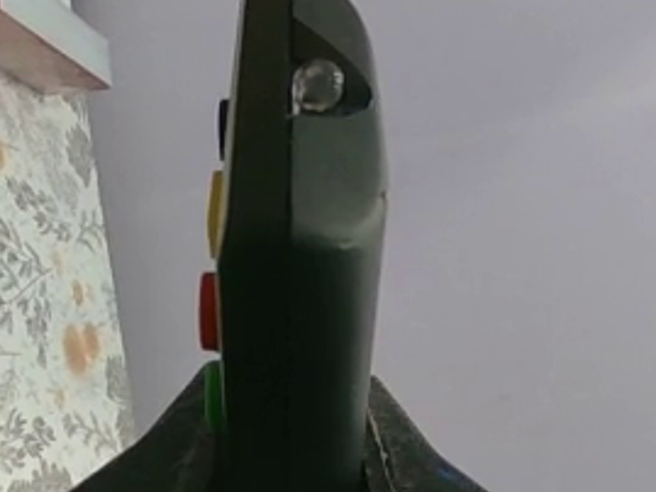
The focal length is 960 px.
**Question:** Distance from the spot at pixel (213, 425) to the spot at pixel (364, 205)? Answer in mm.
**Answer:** 48 millimeters

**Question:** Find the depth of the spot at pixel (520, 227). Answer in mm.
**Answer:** 842 millimeters

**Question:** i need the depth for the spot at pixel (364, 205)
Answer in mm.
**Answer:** 76 millimeters

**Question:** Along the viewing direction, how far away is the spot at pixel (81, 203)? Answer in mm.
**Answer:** 792 millimeters

